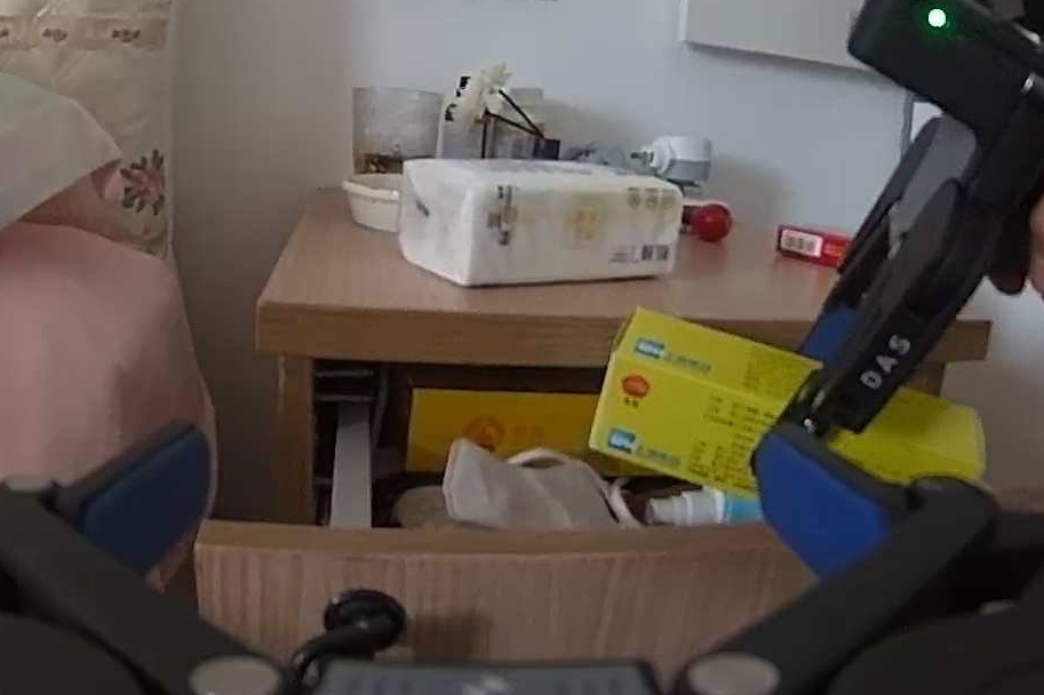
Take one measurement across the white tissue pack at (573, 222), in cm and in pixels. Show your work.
Physical span ≈ 15.9 cm
Opposite edges: (399, 222), (679, 222)
Span in pixels = 679 - 399 = 280 px
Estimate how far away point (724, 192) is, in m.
0.92
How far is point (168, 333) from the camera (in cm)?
53.3
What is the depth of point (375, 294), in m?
0.40
